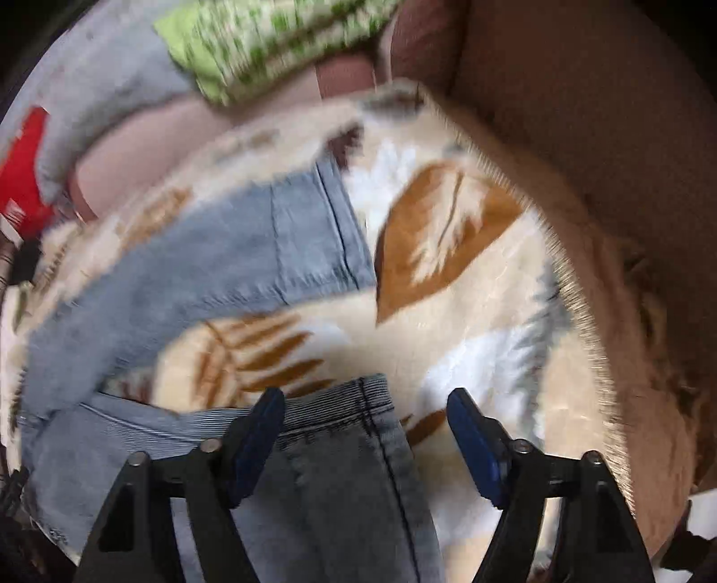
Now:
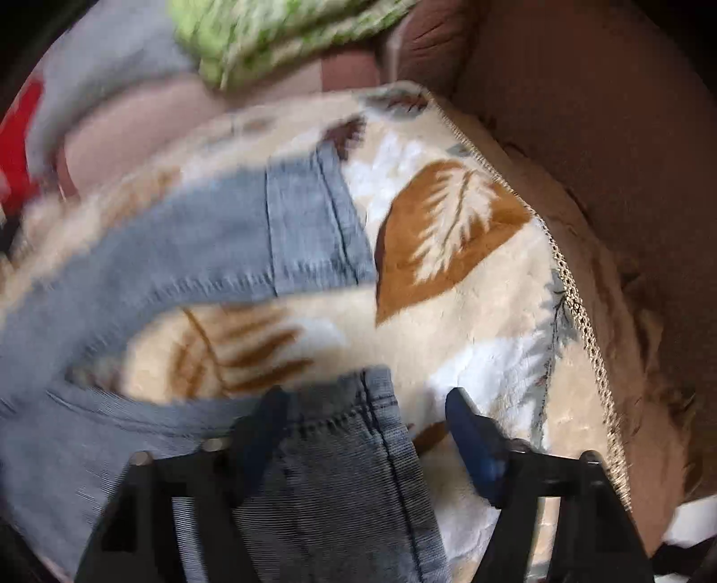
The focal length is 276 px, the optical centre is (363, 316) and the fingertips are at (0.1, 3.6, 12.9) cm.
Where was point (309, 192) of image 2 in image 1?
[312, 204]
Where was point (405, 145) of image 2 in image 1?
[402, 149]
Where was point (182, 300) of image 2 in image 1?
[202, 313]
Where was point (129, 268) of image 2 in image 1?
[152, 285]
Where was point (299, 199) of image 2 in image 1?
[303, 211]
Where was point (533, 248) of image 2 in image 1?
[525, 242]
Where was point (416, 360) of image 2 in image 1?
[414, 356]
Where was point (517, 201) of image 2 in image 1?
[509, 196]
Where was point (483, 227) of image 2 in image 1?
[475, 226]
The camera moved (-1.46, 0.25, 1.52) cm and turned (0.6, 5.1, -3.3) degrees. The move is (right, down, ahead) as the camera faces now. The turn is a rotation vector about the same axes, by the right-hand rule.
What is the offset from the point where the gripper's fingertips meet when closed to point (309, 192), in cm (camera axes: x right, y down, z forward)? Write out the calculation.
Match in image 1: (312, 204)
Lens distortion: too large to triangulate
Estimated depth ≈ 20.8 cm
Right of the camera ≈ -4.4 cm
Down from the camera ≈ -10.2 cm
Offset = (right, down, depth) - fingertips = (-4.4, -10.2, 20.8) - (0.1, 3.6, 12.9) = (-4.5, -13.8, 7.9) cm
Would the fingertips close on that exact spot? no
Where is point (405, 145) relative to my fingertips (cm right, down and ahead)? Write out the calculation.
Match in image 1: (402, 149)
Lens distortion: significant, but it mostly cancels in the depth
Corrected for the turn = (402, 149) rotated by (-0.6, -5.1, 3.3) degrees = (386, 156)
Disparity in x = 386 - 405 = -19 px
Pixels from centre = 386 - 363 = 23 px
Depth = (focal length * move right - pixels from centre * move ahead) / disparity = (276 * (-1.46) - 23 * 1.52) / (-19) = (-402.96 - 34.96) / (-19) = -437.92 / (-19) = 23.0 cm
Right of the camera ≈ 4.1 cm
Down from the camera ≈ -16.5 cm
Offset = (right, down, depth) - fingertips = (4.1, -16.5, 23.0) - (0.1, 3.6, 12.9) = (4.0, -20.1, 10.1) cm
Would the fingertips close on that exact spot? no
